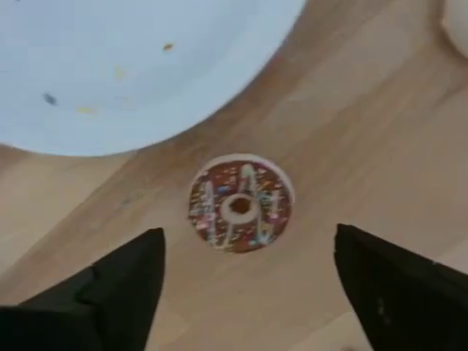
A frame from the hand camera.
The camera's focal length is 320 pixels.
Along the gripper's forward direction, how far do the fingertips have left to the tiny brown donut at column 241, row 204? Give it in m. 0.039
